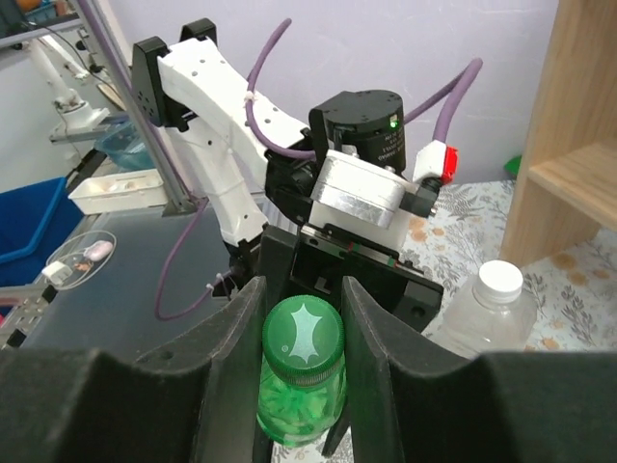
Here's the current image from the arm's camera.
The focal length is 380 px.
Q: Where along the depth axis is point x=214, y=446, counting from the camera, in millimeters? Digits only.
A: 68
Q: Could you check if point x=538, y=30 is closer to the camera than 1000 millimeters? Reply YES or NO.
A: YES
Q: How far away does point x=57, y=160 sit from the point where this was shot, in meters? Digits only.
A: 2.554
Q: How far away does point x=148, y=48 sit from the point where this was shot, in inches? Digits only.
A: 15.3
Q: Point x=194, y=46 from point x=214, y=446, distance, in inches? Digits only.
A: 16.7
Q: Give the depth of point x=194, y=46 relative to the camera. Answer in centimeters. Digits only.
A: 40.2
